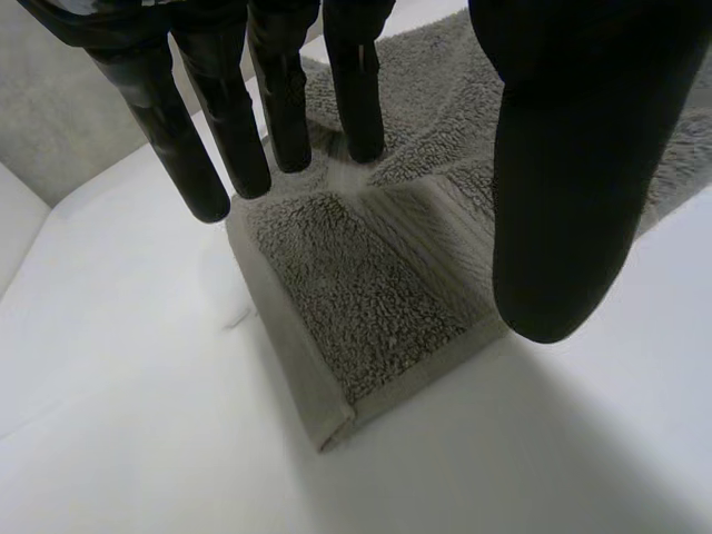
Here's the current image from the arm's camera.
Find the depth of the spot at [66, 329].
roughly 33.3 centimetres
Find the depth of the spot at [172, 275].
roughly 31.8 centimetres
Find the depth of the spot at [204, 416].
roughly 20.4 centimetres
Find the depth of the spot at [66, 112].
roughly 63.3 centimetres
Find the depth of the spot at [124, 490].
roughly 19.2 centimetres
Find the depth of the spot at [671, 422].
roughly 14.2 centimetres
